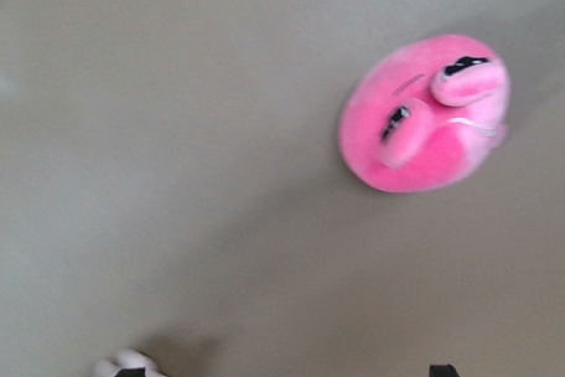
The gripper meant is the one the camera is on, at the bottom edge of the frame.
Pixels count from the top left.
Question: What's the distance between the gripper's fingertips and the pink toy at (423, 119)? I need it in cm. Answer in JSON.
Answer: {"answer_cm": 33.1}

